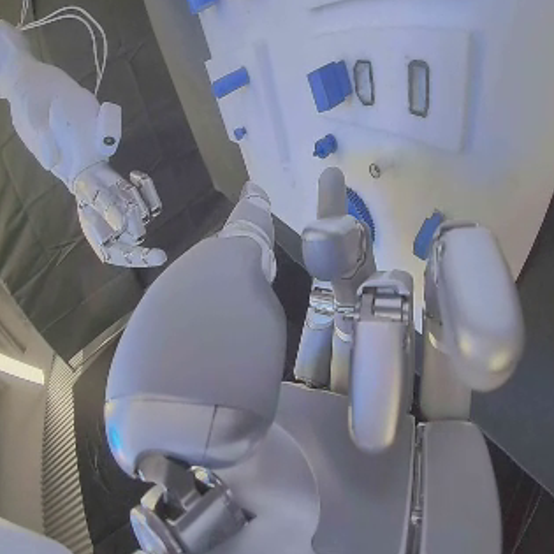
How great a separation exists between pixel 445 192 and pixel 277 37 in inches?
6.61

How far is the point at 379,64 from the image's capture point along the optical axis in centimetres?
10.5

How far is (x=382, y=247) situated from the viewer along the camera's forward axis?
204 millimetres

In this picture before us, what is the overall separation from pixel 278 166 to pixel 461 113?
23.8 cm

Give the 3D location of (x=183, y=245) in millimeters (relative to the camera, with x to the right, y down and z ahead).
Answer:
(-546, -143, 1341)

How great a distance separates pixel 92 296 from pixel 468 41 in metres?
1.474

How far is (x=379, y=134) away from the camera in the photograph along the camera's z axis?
0.142 metres

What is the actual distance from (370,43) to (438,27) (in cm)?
4.1

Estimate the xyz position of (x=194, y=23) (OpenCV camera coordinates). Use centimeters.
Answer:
(-13.3, -30.7, 27.4)

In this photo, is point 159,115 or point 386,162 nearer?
point 386,162

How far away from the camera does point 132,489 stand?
69.8 centimetres

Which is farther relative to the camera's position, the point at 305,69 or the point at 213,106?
the point at 213,106

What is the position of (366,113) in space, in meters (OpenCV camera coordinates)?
(0.058, -0.084, 0.134)

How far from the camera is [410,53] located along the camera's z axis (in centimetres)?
8.7

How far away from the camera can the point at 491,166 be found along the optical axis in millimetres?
87

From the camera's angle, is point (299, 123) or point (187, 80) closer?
point (299, 123)

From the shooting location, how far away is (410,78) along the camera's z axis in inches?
3.71

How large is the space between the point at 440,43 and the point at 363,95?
0.196 feet

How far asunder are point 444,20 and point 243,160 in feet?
1.256

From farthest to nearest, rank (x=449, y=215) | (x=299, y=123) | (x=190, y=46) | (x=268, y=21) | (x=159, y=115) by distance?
(x=159, y=115) → (x=190, y=46) → (x=299, y=123) → (x=268, y=21) → (x=449, y=215)

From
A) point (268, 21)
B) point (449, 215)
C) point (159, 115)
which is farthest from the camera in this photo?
point (159, 115)

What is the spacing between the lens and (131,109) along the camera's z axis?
83.7cm

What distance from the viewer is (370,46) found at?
0.103 metres
